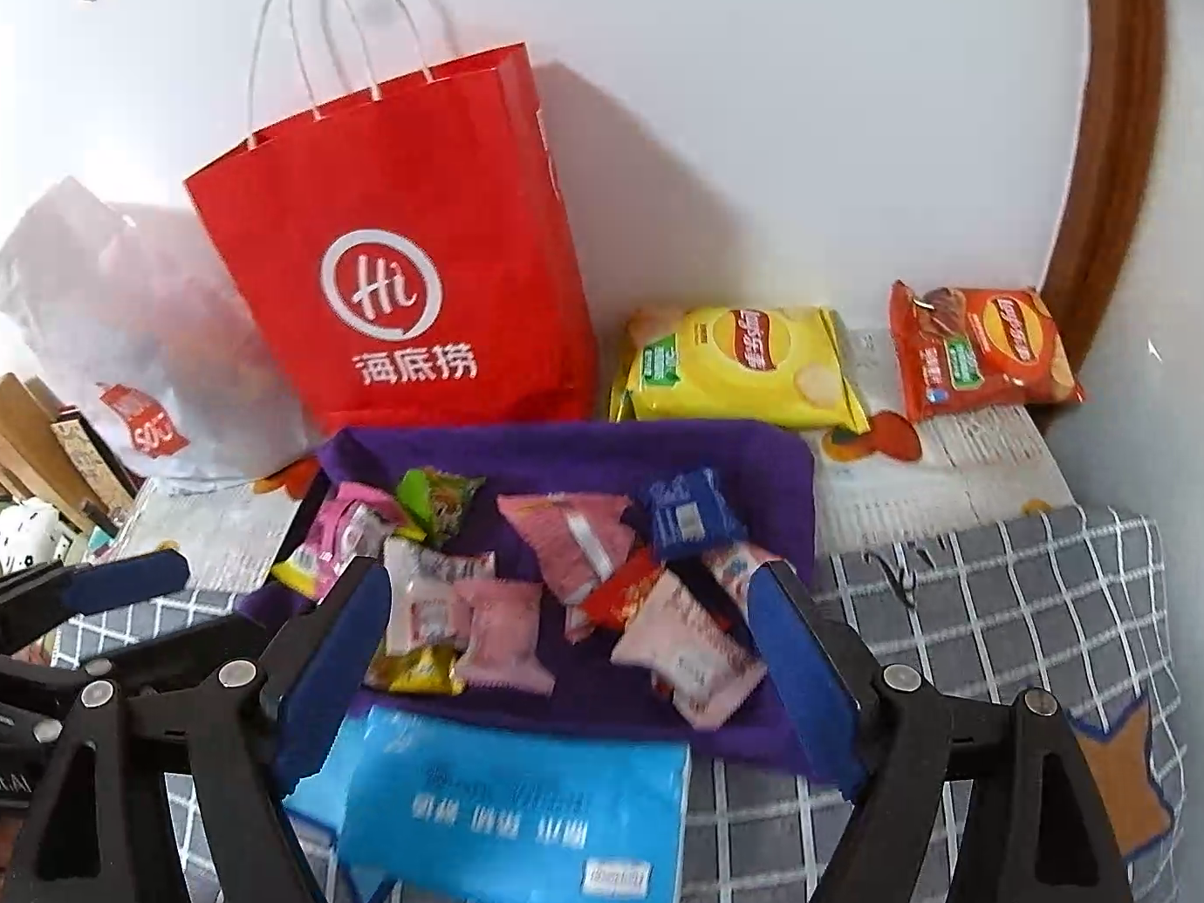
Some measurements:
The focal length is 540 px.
If the blue snack packet at pixel (692, 520) rolls and bumps the pink packet at pixel (498, 658), does the pink packet at pixel (498, 658) get pushed left or right as the camera sees it? Format: JSON
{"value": "left"}
If you cut the photo vertically between the blue snack packet at pixel (692, 520) and the pink packet at pixel (498, 658), would the pink packet at pixel (498, 658) be on the left-hand piece? Format: JSON
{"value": "yes"}
